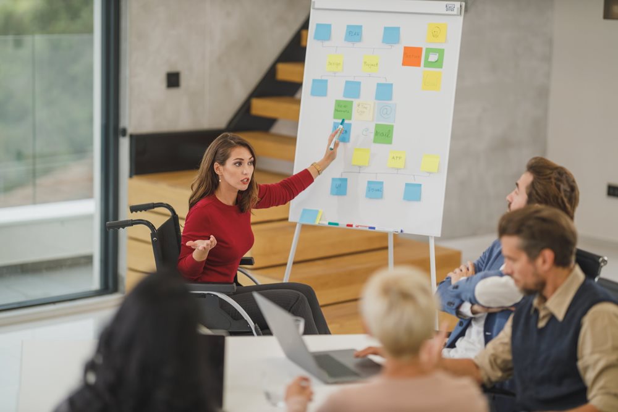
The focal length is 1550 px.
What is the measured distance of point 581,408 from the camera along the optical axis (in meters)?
3.71

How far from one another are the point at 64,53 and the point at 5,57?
1.60 ft

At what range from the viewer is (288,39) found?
1118 cm

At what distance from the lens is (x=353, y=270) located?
9.19 meters

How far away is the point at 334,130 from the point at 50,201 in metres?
2.83

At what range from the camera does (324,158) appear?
7.27 metres

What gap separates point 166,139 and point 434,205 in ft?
11.0

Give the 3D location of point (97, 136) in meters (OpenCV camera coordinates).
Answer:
(-1.33, -0.44, 9.77)

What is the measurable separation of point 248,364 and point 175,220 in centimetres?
206

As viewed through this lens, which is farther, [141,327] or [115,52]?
[115,52]

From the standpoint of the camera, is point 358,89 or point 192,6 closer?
point 358,89

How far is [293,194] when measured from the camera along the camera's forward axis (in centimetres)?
709

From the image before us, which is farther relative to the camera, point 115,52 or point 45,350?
point 115,52

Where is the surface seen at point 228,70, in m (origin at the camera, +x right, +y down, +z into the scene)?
(-0.55, -0.93, 10.60)

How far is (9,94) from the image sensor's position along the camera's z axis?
9.11 m

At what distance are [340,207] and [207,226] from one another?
1.29 meters

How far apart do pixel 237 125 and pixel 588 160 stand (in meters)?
3.33

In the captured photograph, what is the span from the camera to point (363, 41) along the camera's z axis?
7.32 m

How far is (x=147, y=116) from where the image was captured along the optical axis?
9.91 metres

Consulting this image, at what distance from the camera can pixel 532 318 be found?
4.05 metres

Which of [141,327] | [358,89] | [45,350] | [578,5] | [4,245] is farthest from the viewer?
[578,5]

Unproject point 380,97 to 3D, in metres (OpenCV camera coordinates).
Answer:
(0.33, -0.50, 7.24)

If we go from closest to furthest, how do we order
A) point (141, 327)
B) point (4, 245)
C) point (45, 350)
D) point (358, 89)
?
point (141, 327) < point (45, 350) < point (358, 89) < point (4, 245)
